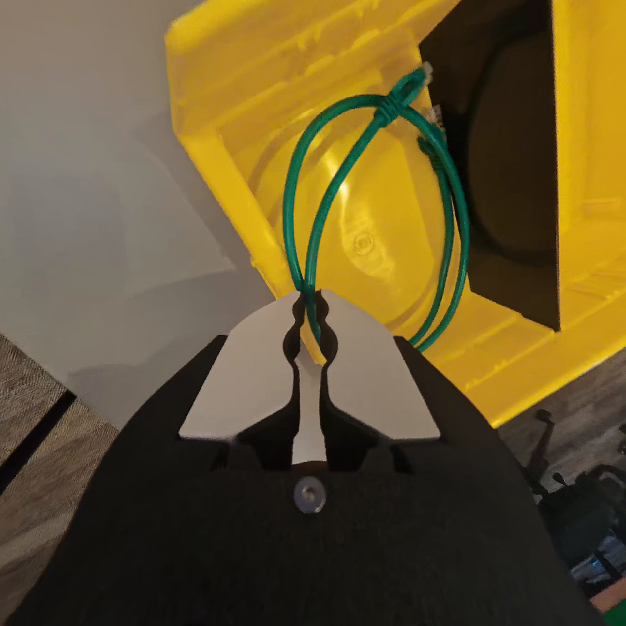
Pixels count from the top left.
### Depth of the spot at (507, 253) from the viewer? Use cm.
17.8 centimeters.

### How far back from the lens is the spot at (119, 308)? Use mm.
175 millimeters.

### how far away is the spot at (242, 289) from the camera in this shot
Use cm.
19.2 centimeters.

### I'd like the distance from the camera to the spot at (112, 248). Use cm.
16.2 centimeters.

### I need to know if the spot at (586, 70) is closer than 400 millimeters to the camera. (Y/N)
Y.

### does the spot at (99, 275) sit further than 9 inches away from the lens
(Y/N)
N.

